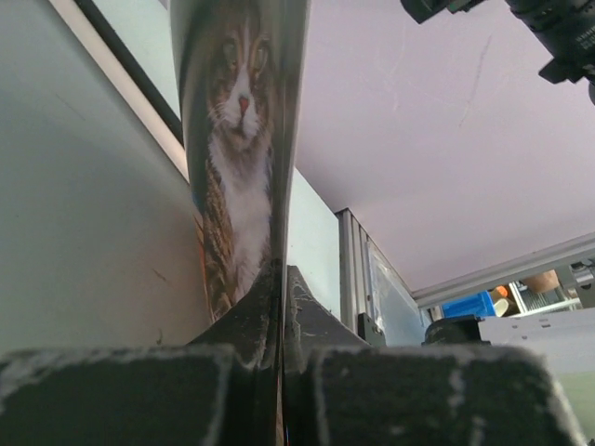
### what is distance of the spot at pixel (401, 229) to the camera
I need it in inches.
Maybe 29.7 inches.

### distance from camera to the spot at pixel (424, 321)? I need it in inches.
It's roughly 33.1 inches from the lens.

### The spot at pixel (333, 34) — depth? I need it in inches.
Roughly 20.6 inches from the viewpoint.

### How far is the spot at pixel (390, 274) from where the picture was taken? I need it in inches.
I'd estimate 30.3 inches.

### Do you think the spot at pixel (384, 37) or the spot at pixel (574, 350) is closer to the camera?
The spot at pixel (574, 350) is nearer the lens.

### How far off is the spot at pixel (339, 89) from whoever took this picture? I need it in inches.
It's roughly 22.6 inches from the lens.

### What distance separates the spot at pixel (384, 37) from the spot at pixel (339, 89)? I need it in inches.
Close to 3.5 inches.

